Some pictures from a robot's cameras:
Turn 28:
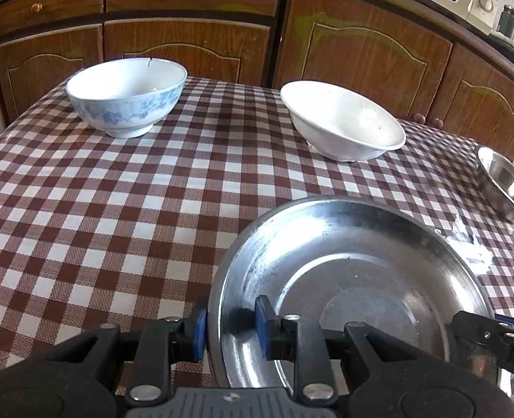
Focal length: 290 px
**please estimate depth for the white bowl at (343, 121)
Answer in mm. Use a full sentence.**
Measured from the camera, the white bowl at (343, 121) is 363 millimeters away.

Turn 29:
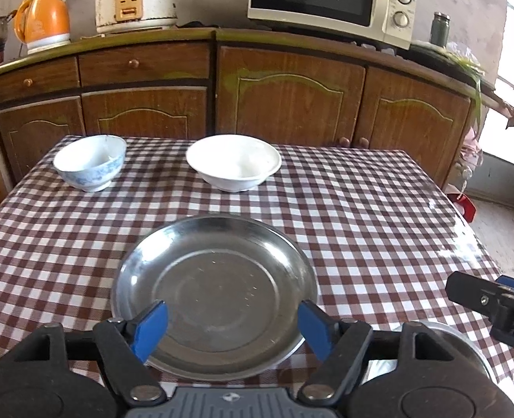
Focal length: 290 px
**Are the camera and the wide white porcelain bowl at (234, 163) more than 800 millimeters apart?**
no

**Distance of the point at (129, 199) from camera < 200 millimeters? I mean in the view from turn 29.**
no

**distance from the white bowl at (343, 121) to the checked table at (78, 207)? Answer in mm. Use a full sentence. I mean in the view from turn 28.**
The segment joining the white bowl at (343, 121) and the checked table at (78, 207) has a length of 324 millimeters.

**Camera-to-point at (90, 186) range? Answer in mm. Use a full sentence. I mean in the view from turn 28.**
The point at (90, 186) has a depth from the camera of 227 millimeters.

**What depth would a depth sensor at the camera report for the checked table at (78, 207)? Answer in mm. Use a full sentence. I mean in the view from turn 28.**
The checked table at (78, 207) appears at a camera distance of 209 millimeters.

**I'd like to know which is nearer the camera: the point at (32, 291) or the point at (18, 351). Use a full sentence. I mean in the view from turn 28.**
For the point at (32, 291) versus the point at (18, 351), closer to the camera is the point at (18, 351).

